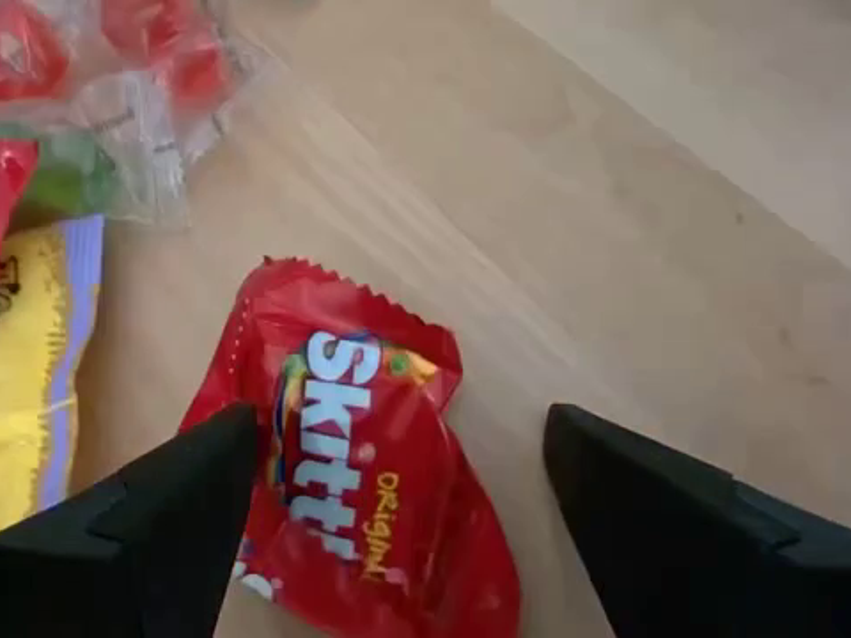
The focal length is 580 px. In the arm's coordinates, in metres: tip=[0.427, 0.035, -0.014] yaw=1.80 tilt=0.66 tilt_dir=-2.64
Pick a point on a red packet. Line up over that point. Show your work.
Red packet: pixel (359, 468)
Where the gripper would land: (405, 420)
Gap right in the picture ≈ -0.006 m
Gap up in the picture ≈ -0.009 m
Picture right, in the arm's axes = (cos(yaw), sin(yaw)) = (cos(1.80), sin(1.80)) = (-0.227, 0.974)
Picture up, in the arm's axes = (-sin(yaw), cos(yaw)) = (-0.974, -0.227)
Move = gap right · picture right + gap up · picture up = -0.006 · (-0.227, 0.974) + (-0.009) · (-0.974, -0.227) = (0.010, -0.004) m
Goal = tip + move = (0.427, 0.035) + (0.010, -0.004) = (0.437, 0.031) m
Length of the move = √(0.010² + (-0.004)²) = 0.011 m
Lined up before the move (within 0.02 m)? 0.011 < 0.02, so yes
